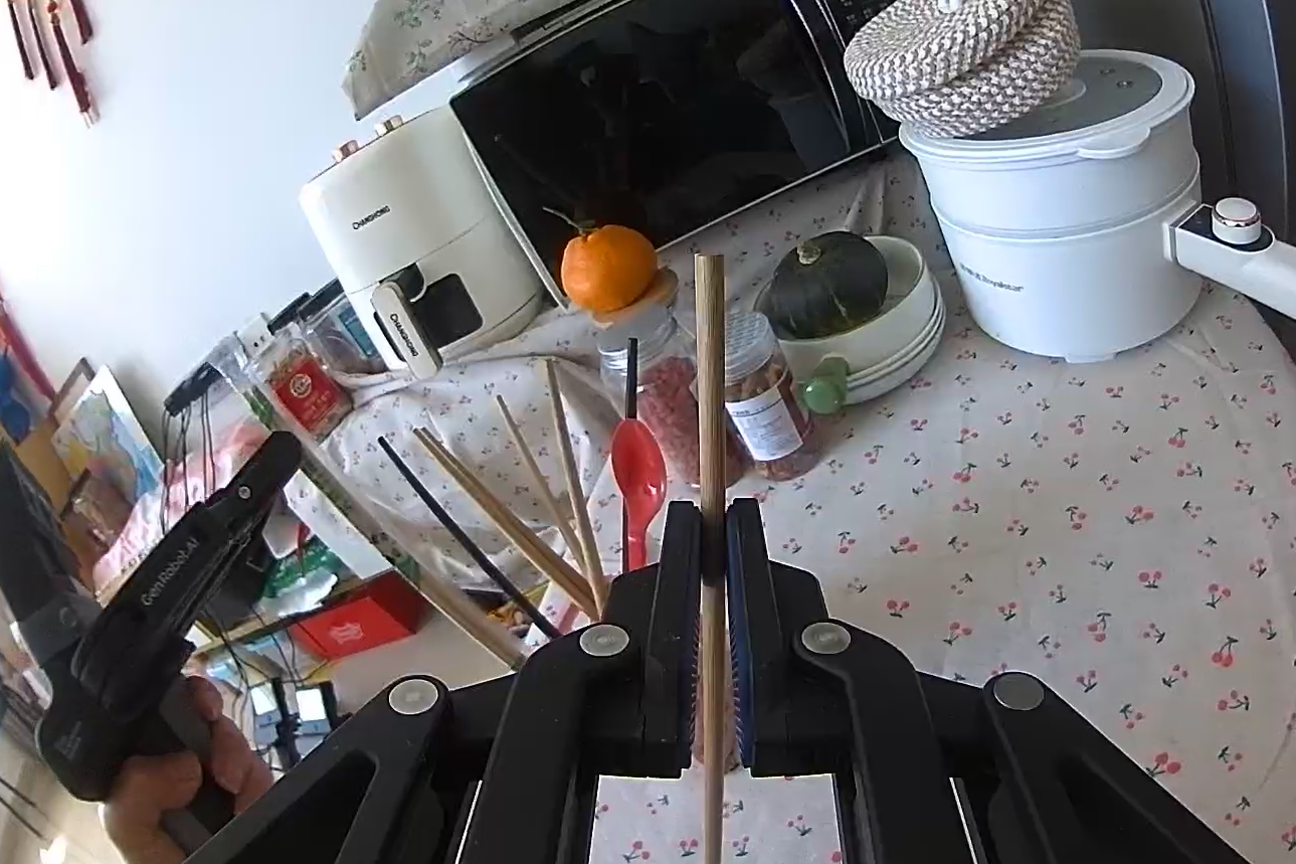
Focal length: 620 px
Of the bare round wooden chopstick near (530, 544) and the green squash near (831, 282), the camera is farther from the green squash.
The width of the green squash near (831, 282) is 10 centimetres.
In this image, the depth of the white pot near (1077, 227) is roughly 34 centimetres.
